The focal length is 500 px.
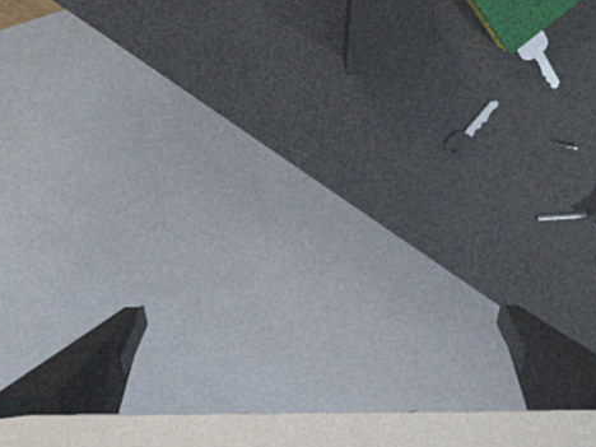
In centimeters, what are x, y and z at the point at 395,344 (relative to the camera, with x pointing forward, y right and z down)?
(88.4, 17.5, 21.7)

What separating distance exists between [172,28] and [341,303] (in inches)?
23.66

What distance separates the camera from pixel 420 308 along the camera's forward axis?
3.478 feet

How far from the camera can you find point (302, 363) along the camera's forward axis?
690mm

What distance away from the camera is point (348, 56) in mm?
325

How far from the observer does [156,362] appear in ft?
1.78

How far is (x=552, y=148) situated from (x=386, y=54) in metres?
0.18

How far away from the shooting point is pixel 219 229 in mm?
804

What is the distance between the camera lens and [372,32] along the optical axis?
0.32m

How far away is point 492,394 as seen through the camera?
0.98 meters

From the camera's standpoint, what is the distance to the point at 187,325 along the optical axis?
61.1 cm

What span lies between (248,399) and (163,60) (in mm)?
389

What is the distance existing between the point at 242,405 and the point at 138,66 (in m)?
0.77

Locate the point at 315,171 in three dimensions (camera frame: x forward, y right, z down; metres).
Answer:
(0.425, 0.015, -0.045)
